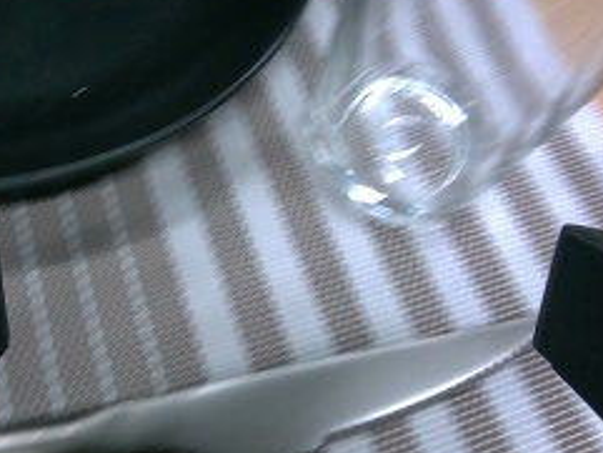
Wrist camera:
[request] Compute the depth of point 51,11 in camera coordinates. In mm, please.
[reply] 167 millimetres
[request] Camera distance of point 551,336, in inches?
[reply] 3.6 inches
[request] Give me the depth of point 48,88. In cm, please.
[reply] 15.3 centimetres
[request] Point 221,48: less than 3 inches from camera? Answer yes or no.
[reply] no
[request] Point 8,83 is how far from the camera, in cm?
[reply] 15.3 centimetres
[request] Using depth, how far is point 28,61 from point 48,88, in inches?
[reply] 0.5 inches
